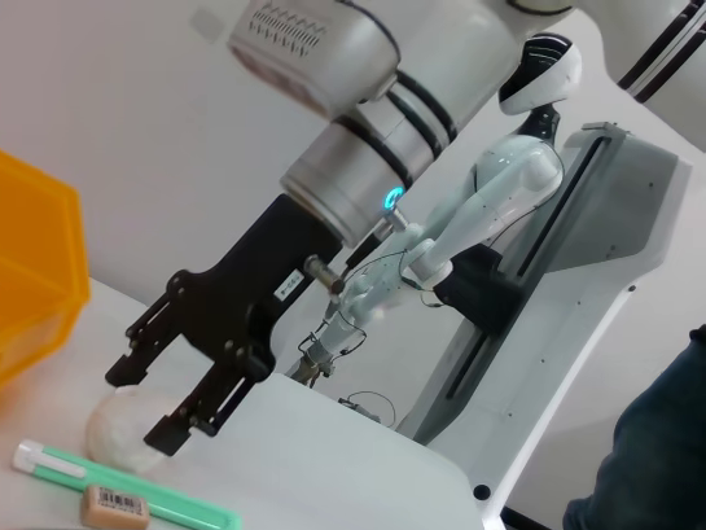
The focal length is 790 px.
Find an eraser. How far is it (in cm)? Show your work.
Position in the image: (108, 508)
Edges: (82, 503), (147, 519)
Size in the image = √((147 − 82)² + (519 − 503)²) = 67 px
Actual size ≈ 3.4 cm
Distance from the camera = focal length × actual size / size in the image = 790 × 3.4 / 67 = 40.1 cm
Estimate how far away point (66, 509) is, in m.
0.400
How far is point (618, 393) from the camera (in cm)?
287.9
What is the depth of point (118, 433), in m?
0.437
